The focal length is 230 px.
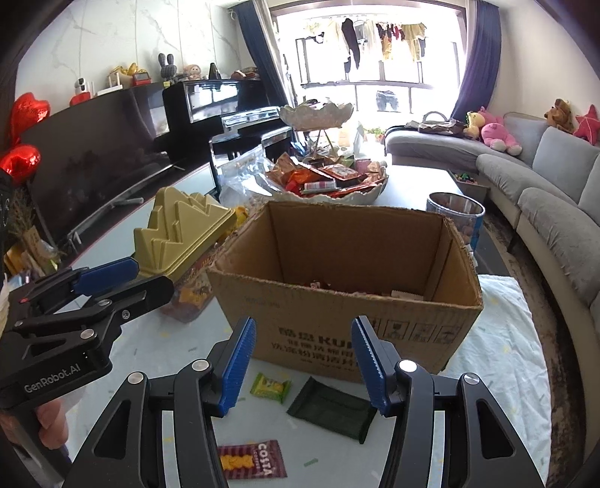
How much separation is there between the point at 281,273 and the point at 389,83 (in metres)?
4.14

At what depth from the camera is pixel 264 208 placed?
11.45 inches

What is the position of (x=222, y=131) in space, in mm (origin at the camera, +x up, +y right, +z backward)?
(887, -565, -1372)

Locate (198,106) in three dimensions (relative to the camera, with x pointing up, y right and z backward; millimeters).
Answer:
(1206, -828, -1406)

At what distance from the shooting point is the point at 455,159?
4.455ft

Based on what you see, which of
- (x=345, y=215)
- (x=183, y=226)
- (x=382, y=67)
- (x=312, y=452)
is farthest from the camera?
(x=382, y=67)

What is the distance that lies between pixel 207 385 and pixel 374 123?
13.884 ft

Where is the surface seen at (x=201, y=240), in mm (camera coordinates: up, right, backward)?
(29, -161, -342)

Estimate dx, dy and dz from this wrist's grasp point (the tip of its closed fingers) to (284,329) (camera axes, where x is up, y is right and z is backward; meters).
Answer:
(-0.027, -0.018, -0.073)

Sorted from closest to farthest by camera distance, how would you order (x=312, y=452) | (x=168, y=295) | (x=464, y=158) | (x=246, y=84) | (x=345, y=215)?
(x=168, y=295)
(x=312, y=452)
(x=345, y=215)
(x=464, y=158)
(x=246, y=84)

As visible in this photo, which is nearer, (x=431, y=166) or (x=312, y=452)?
(x=312, y=452)

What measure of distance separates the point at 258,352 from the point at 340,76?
430.0 cm

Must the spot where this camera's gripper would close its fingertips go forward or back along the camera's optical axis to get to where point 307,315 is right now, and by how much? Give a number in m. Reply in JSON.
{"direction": "forward", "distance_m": 0.049}

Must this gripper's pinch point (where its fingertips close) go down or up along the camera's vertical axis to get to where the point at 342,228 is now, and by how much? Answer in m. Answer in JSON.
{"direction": "up", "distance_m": 0.074}

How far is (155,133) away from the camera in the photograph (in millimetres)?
1340

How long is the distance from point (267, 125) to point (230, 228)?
2211mm

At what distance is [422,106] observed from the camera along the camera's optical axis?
113.23 inches

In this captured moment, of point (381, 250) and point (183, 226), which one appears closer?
point (381, 250)

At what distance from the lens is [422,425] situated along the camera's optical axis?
4.6 centimetres

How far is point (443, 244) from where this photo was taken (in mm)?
237

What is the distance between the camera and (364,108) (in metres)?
3.31

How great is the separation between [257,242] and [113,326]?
0.21 meters

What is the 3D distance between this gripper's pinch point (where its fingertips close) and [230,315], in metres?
0.12

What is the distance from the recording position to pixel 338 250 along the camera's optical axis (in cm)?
30.7

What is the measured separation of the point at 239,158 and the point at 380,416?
57.6cm

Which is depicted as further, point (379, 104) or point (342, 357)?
point (379, 104)

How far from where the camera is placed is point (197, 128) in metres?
1.38
